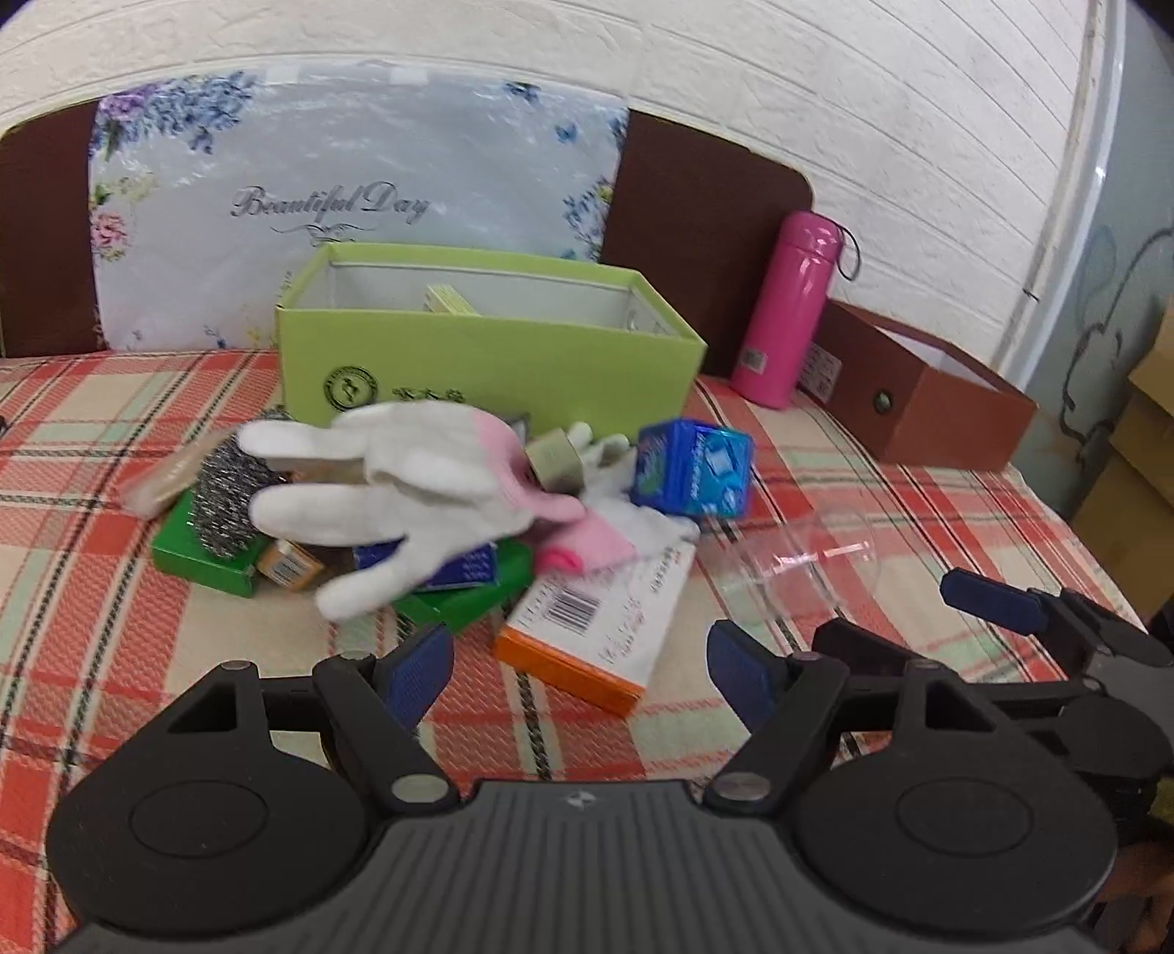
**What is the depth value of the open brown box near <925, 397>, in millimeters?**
approximately 439 millimeters

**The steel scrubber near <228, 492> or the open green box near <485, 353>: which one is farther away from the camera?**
the open green box

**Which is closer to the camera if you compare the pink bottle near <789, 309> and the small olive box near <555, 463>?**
the small olive box

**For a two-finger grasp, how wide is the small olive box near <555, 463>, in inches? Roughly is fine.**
approximately 1 inch

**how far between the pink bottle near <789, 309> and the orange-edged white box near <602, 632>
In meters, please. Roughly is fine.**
approximately 0.38 meters

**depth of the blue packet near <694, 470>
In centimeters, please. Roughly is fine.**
approximately 31 centimeters

